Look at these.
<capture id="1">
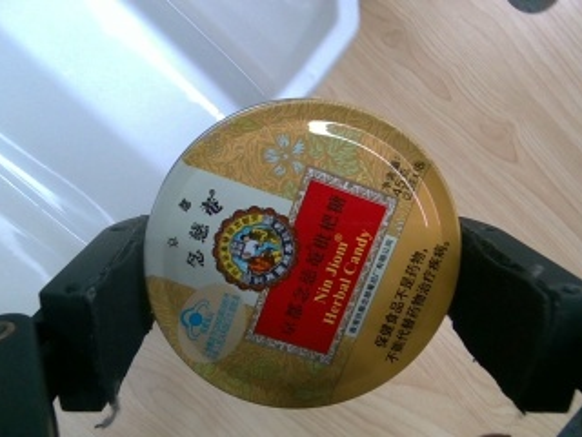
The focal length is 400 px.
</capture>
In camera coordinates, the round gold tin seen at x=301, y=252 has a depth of 75 mm.
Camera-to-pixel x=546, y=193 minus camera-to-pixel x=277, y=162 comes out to 224 mm.
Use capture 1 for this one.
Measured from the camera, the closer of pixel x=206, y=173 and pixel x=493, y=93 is pixel x=206, y=173.
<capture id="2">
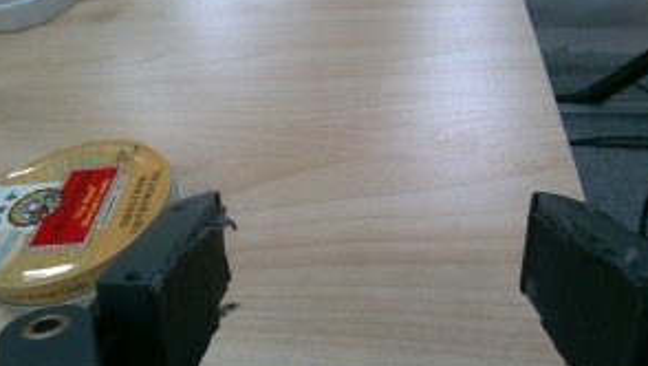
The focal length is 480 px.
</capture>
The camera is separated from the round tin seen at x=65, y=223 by 154 mm.
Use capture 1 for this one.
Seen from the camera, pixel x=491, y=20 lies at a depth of 283 mm.
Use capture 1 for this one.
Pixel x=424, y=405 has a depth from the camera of 285 mm.
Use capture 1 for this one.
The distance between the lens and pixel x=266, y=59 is 252 mm.
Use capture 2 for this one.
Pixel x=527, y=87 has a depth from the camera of 224 mm.
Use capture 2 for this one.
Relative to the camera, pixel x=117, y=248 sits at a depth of 143 mm.
